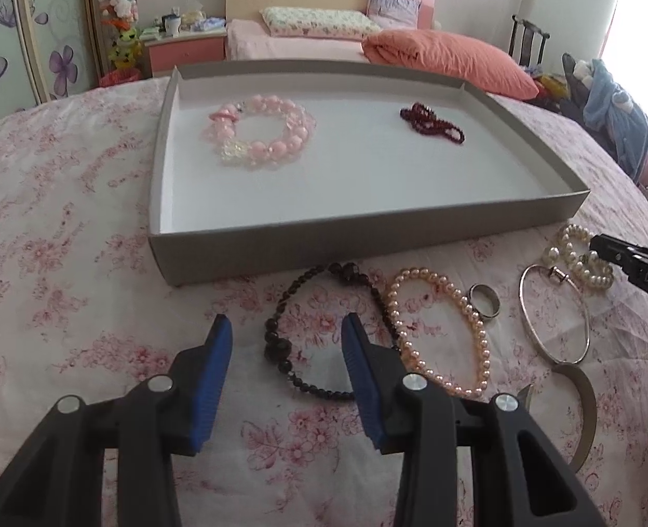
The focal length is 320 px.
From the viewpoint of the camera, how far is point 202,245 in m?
0.119

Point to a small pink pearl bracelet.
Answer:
(442, 327)

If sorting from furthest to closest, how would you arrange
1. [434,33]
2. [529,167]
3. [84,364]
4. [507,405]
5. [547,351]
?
[434,33], [529,167], [547,351], [84,364], [507,405]

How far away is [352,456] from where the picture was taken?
0.349ft

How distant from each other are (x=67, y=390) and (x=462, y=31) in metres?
3.112

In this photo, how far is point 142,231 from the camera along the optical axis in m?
0.153

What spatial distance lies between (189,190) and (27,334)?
0.125m

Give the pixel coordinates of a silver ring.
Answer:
(483,307)

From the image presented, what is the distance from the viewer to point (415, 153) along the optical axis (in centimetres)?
23.6

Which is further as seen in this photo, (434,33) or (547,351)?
(434,33)

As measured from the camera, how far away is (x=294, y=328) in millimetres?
136

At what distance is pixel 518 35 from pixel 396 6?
3.610ft

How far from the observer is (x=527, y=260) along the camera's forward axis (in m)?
0.187

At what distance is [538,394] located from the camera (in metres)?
0.130

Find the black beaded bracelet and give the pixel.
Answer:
(315, 321)

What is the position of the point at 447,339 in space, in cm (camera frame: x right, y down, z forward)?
(6.0, 3.7, 14.4)

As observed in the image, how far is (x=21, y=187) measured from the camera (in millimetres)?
155

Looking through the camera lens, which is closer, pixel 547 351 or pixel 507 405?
pixel 507 405

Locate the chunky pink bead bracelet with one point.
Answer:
(260, 135)

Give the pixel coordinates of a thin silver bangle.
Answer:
(553, 314)

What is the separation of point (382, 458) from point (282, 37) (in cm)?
175.3

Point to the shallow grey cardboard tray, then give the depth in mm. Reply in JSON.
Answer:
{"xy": [367, 240], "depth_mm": 149}

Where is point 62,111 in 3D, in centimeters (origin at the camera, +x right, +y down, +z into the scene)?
(-27.5, -16.1, 22.5)
